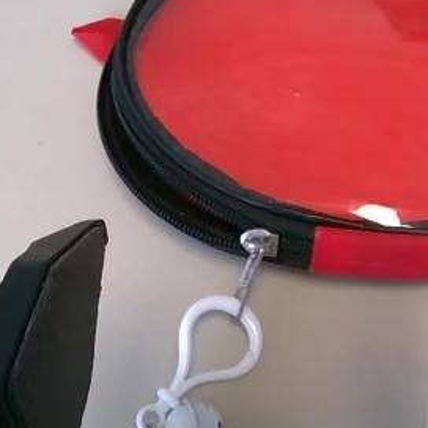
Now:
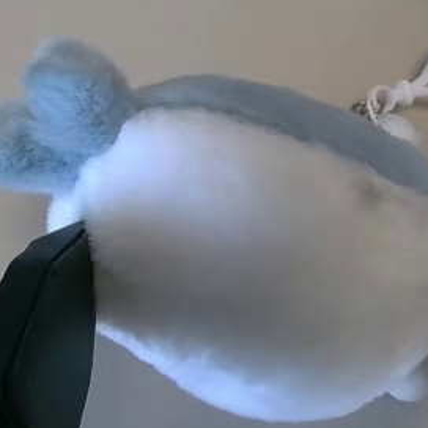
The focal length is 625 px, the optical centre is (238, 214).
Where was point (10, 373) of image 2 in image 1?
on the gripper
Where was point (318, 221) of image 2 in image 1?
out of view
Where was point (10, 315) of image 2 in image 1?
on the gripper
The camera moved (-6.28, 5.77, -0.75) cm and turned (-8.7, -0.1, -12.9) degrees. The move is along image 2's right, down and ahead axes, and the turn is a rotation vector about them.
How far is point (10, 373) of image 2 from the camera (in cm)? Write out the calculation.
Match in image 1: it moves with the camera, so can't triangulate
Depth ≈ 7.7 cm
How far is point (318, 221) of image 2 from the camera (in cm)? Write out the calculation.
Match in image 1: out of view, so can't triangulate
Depth ≈ 10.4 cm
